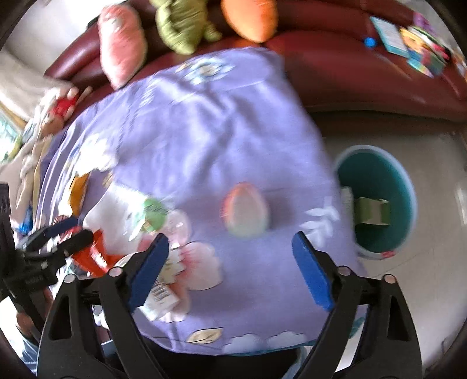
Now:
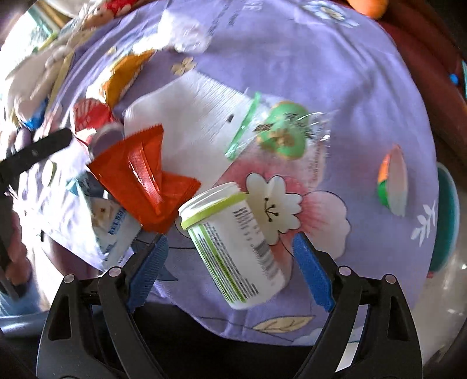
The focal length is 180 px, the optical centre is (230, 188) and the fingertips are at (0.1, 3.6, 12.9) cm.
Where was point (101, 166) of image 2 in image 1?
[78, 257]
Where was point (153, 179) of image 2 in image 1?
[103, 259]
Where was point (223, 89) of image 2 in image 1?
[130, 192]
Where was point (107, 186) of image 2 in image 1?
[84, 267]
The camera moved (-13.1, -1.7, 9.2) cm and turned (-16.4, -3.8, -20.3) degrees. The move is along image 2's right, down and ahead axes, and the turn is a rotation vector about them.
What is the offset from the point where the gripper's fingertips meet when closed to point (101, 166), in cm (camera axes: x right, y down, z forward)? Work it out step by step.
Same point in image 1: (78, 257)
Lens distortion: too large to triangulate
Estimated depth ≈ 13.6 cm
Right of the camera ≈ -12.2 cm
Down from the camera ≈ -2.0 cm
From the fingertips = (right, down, depth) − fingertips = (-12.2, -2.0, 13.6) − (0.1, 3.6, 12.9) = (-12.3, -5.6, 0.7) cm
If I closed now, would that point be between the fingertips? no
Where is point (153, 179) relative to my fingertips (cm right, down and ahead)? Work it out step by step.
Same point in image 1: (103, 259)
Lens distortion: too large to triangulate
Estimated depth ≈ 14.7 cm
Right of the camera ≈ -6.8 cm
Down from the camera ≈ -0.8 cm
From the fingertips = (right, down, depth) − fingertips = (-6.8, -0.8, 14.7) − (0.1, 3.6, 12.9) = (-6.9, -4.4, 1.8) cm
If I closed now, would that point be between the fingertips? no
